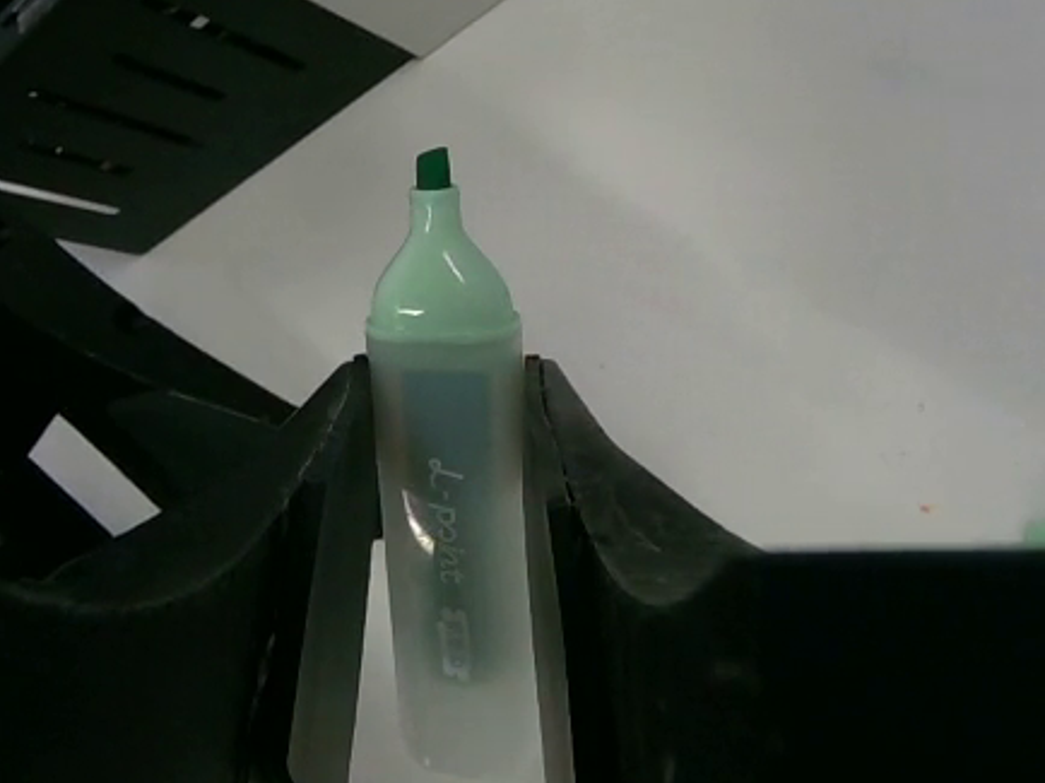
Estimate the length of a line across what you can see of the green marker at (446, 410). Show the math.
Physical span ≈ 10.6 cm
Endpoints: (439, 148), (457, 774)
Span in pixels = √((457 − 439)² + (774 − 148)²) = 626 px
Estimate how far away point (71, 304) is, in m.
0.196
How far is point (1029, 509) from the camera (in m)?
0.238
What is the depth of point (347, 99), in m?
0.401
